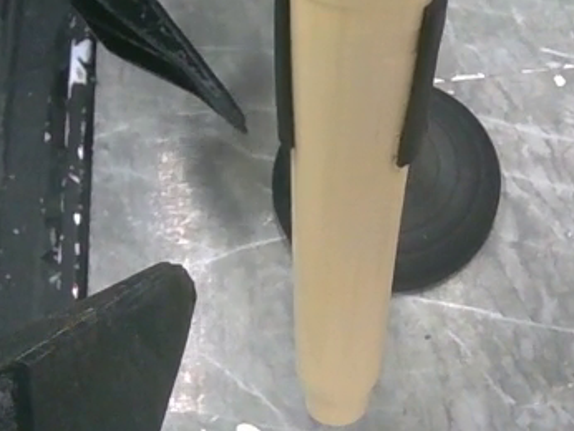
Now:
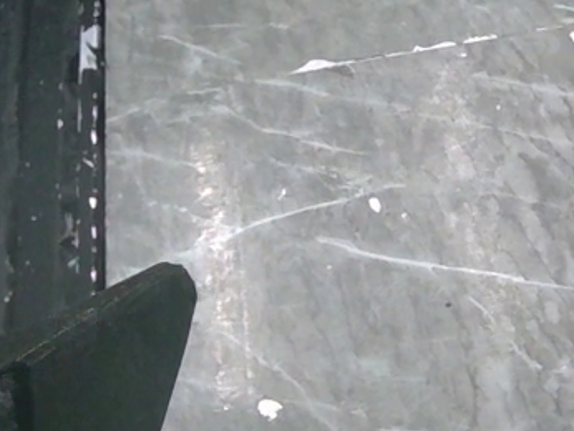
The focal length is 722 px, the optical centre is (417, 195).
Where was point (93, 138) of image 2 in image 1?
[80, 153]
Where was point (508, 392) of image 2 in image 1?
[482, 425]
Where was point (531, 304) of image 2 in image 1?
[507, 340]
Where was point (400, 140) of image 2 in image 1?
hidden
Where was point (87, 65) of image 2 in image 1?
[77, 80]
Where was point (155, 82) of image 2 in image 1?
[145, 100]
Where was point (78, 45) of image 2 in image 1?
[69, 59]
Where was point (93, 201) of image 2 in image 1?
[78, 217]
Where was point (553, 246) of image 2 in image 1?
[530, 284]
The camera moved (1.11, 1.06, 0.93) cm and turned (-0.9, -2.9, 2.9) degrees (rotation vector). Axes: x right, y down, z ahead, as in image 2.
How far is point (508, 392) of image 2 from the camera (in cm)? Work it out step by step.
Match in image 1: (482, 425)
Lens distortion: small
Corrected for the turn = (482, 425) rotated by (0.9, 2.9, -2.9) degrees = (530, 409)
Disparity in x = 530 - 508 = 22 px
Pixels from centre = 530 - 417 = 113 px
Depth = (focal length * move right - pixels from centre * move ahead) / disparity = (722 * 1.11 - 113 * 0.93) / 22 = (801.42 - 105.09) / 22 = 696.33 / 22 = 31.7 cm
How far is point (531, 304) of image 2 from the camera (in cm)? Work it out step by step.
Match in image 1: (507, 340)
Lens distortion: small
Corrected for the turn = (507, 340) rotated by (0.9, 2.9, -2.9) degrees = (551, 324)
Disparity in x = 551 - 531 = 20 px
Pixels from centre = 551 - 417 = 134 px
Depth = (focal length * move right - pixels from centre * move ahead) / disparity = (722 * 1.11 - 134 * 0.93) / 20 = (801.42 - 124.62) / 20 = 676.8 / 20 = 33.8 cm
